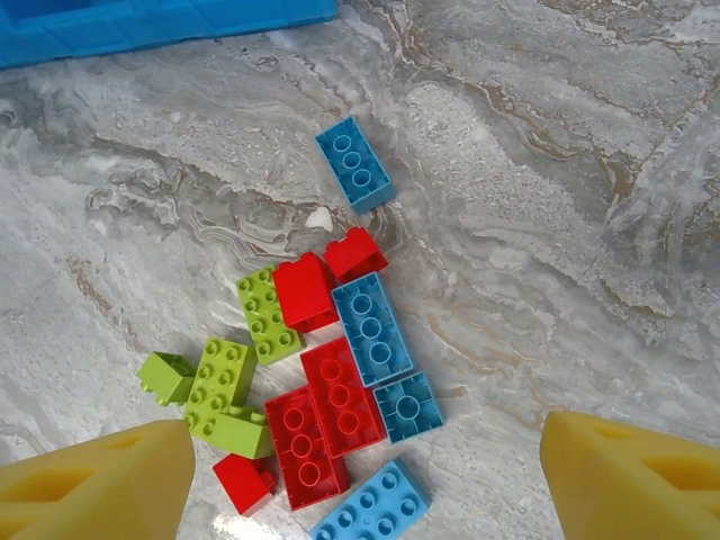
The width across the single light blue brick works out to 3.2 cm.
Along the camera's viewing axis, the single light blue brick is 31.0 cm out.
